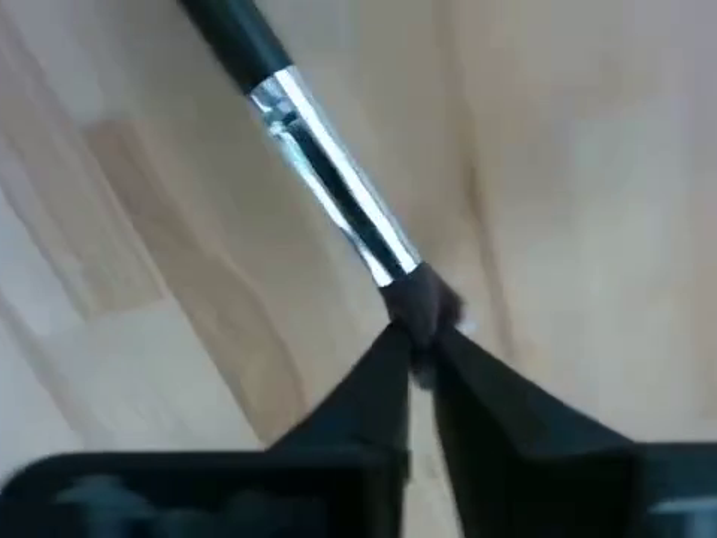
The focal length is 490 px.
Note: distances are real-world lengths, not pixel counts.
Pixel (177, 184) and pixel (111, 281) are 1.3 inches apart.
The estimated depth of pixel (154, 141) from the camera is 4.3 inches.
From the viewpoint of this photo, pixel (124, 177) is 4.4 inches away.
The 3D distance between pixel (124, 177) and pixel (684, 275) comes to 5.4 inches.
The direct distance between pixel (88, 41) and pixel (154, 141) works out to 0.9 inches.
